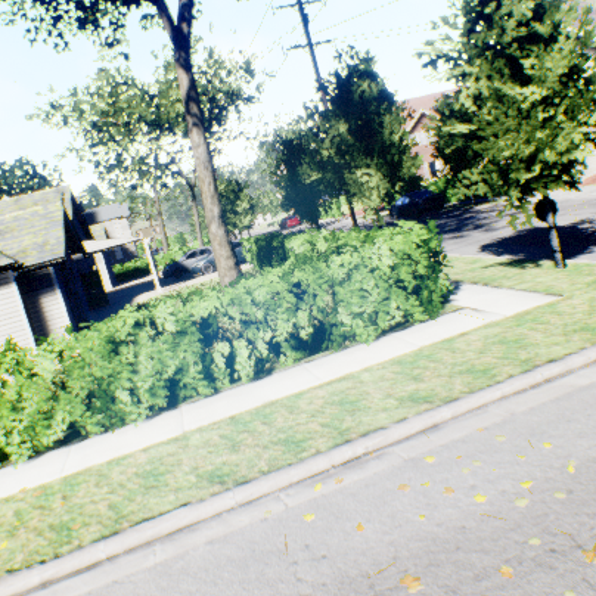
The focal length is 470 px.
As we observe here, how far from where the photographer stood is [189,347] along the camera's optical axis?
8128mm

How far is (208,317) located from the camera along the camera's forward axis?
892cm

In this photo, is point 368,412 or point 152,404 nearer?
point 368,412

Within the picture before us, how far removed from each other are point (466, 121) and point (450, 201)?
25645 millimetres

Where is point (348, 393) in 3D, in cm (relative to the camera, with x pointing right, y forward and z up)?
(70, 698, -132)

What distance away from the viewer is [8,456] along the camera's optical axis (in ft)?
25.0

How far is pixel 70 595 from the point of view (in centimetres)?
450

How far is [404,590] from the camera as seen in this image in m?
3.71

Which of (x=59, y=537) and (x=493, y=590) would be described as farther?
(x=59, y=537)

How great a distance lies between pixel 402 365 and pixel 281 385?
197 centimetres

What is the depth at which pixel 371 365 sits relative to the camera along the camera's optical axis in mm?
7828

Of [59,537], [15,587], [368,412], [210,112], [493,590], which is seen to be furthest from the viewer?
[210,112]

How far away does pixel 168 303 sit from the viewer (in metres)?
7.95

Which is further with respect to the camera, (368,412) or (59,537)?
(368,412)

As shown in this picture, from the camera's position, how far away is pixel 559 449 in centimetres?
484

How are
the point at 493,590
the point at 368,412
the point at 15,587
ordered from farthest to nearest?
the point at 368,412, the point at 15,587, the point at 493,590

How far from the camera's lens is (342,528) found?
449 centimetres

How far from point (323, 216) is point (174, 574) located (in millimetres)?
57434

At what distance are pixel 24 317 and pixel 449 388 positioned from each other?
47.6 feet

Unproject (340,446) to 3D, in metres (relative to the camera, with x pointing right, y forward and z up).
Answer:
(0.46, 5.64, -1.66)

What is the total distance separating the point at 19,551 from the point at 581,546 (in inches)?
208

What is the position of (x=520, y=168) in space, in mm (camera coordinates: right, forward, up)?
(4375, 9428, 2605)

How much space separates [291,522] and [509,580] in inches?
76.0
